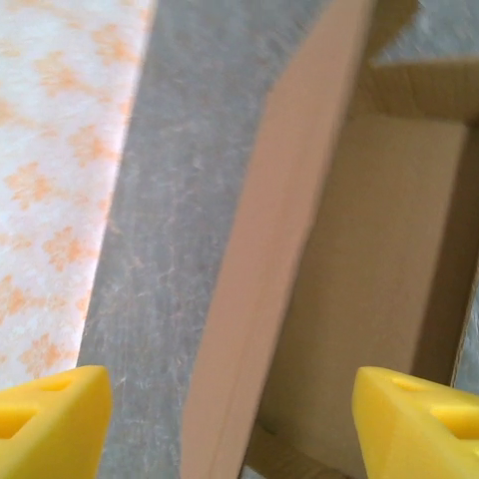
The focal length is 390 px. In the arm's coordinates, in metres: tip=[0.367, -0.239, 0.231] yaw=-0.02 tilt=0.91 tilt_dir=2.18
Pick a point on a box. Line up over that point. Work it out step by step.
Box: pixel (351, 269)
Going straight down, the gripper lands at: (433, 353)
Error right in the picture ~ -0.048 m
Error up in the picture ~ 0.061 m
Picture right, in the arm's axes = (cos(yaw), sin(yaw)) = (cos(-0.02), sin(-0.02)) = (1.000, -0.020)
Picture up, in the arm's axes = (-sin(yaw), cos(yaw)) = (0.020, 1.000)
Move = error right * picture right + error up * picture up = -0.048 * (1.000, -0.020) + 0.061 * (0.020, 1.000) = (-0.047, 0.062) m
New position = tip + move = (0.367, -0.239) + (-0.047, 0.062) = (0.320, -0.177) m
Length of the move = sqrt((-0.047)**2 + 0.062**2) = 0.078 m
Lined up already (within 0.02 m)? 0.078 >= 0.02, so no
